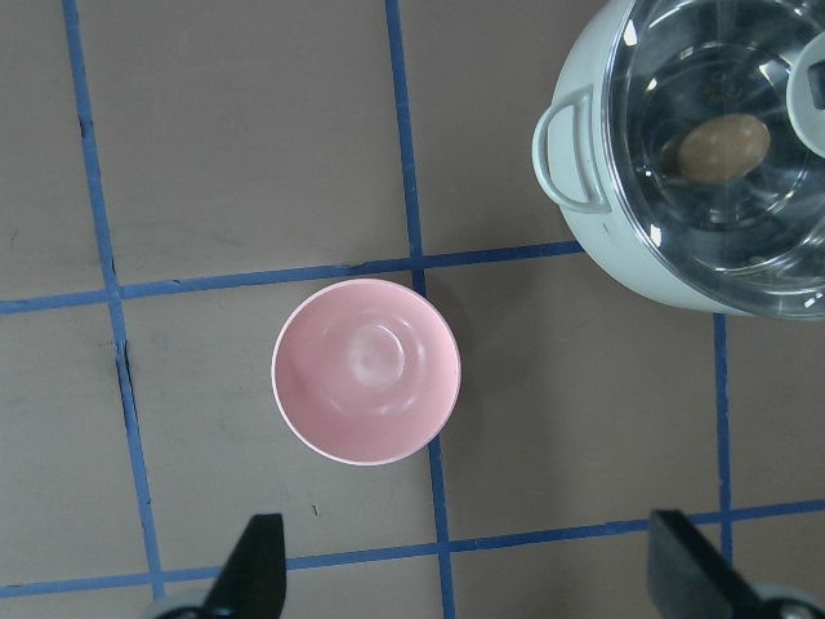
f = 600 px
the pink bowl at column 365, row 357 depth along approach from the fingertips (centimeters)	30.7
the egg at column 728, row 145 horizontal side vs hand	right
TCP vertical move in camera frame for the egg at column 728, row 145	up
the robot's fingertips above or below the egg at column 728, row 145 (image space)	below
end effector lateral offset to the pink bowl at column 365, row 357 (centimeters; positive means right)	-5.2
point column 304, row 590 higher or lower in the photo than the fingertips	lower
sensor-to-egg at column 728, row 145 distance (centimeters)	39.1
